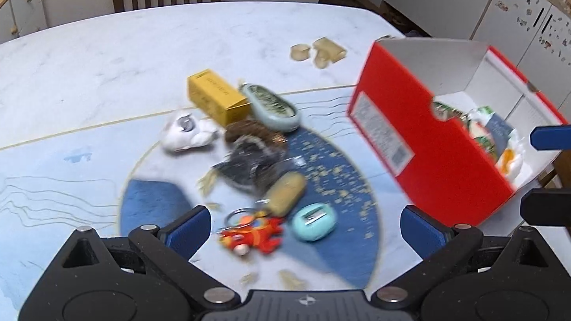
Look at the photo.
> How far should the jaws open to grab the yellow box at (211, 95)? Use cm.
Somewhere near 4.2 cm.
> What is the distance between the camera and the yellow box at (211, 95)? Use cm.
The depth is 30.5 cm.
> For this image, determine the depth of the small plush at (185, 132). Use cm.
It's 27.4 cm away.
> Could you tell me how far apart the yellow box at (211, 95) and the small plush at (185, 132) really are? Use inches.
roughly 2.1 in
